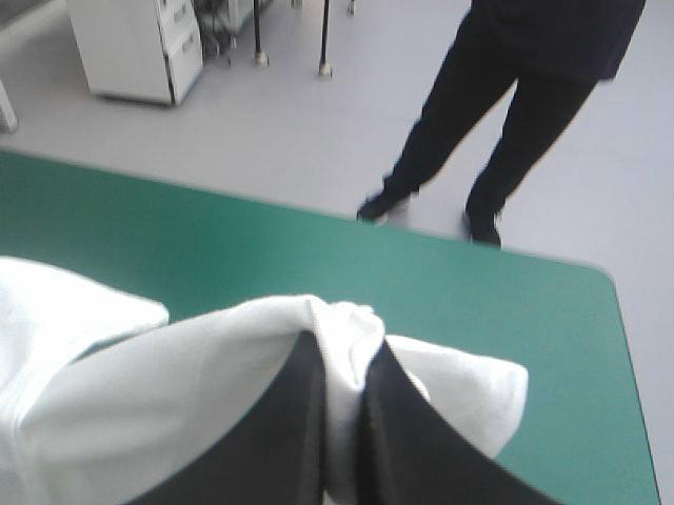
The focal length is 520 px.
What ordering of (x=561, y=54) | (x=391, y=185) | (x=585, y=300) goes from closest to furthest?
(x=585, y=300) < (x=561, y=54) < (x=391, y=185)

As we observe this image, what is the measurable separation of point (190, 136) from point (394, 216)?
3.048 feet

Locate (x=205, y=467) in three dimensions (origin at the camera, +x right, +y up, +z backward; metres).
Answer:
(-0.016, -0.030, -0.067)

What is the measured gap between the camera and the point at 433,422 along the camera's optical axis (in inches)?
3.15

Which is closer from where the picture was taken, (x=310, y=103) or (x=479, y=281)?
(x=479, y=281)

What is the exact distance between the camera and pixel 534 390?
24.16 inches

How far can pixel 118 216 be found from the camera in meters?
0.751

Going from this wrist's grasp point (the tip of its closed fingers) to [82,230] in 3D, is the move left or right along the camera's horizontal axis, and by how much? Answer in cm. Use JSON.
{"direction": "left", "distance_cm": 35.2}

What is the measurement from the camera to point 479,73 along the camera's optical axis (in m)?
1.263

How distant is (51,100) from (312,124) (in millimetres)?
1134

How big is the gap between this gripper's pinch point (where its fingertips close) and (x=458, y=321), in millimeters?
580

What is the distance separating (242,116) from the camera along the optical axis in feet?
7.565

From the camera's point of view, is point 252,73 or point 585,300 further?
point 252,73

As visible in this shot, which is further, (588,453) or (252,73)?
(252,73)

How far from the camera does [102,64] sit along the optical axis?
229.6cm

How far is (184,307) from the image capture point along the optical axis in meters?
0.653

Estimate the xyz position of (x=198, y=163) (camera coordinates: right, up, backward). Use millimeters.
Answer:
(-539, 254, -2045)

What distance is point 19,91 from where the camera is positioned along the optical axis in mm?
2312

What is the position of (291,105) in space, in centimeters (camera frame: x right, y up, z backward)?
(-20.7, 56.6, -240.5)

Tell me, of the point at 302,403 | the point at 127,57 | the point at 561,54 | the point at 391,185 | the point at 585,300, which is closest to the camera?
the point at 302,403

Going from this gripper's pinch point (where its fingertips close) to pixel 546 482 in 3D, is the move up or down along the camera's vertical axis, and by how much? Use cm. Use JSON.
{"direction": "down", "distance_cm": 22.9}

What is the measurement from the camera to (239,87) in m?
2.481

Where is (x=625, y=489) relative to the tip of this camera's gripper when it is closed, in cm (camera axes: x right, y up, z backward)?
(29.7, -23.9, -41.9)

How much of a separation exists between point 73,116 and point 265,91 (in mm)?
837

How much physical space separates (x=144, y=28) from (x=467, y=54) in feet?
4.807

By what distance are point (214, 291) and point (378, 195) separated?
3.955 ft
